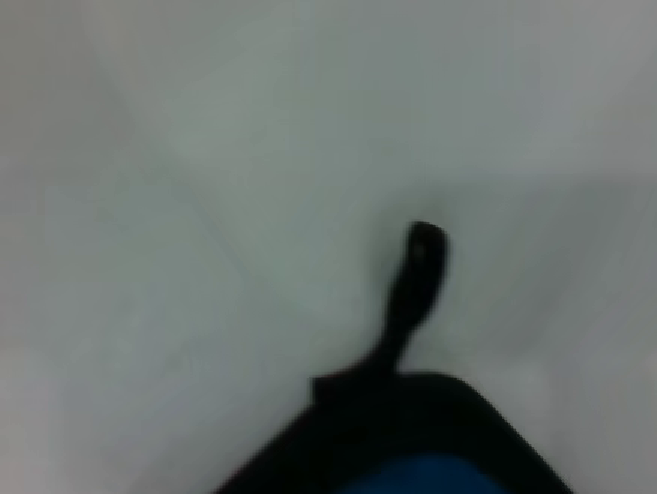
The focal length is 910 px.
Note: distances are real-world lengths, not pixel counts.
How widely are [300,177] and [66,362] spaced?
0.078 meters

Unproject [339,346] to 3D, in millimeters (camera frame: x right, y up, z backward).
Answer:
(3, -26, -239)

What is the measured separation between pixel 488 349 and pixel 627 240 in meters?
0.055

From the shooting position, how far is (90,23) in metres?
0.242

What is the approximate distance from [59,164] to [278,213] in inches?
2.28

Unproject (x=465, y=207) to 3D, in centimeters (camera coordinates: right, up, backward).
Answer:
(3.8, 1.1, -25.4)

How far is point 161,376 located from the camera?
0.227 meters

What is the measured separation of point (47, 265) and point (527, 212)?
13.1cm

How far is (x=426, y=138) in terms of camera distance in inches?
10.11

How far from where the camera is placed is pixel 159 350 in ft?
0.747

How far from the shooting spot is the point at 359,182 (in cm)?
24.9

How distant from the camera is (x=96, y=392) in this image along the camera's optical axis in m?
0.222

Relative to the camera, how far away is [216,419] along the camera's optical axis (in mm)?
227

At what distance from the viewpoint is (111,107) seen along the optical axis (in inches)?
9.39

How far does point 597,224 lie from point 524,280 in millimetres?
29

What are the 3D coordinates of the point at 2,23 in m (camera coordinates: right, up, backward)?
(-0.085, 0.058, -0.236)

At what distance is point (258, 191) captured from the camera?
24.2cm
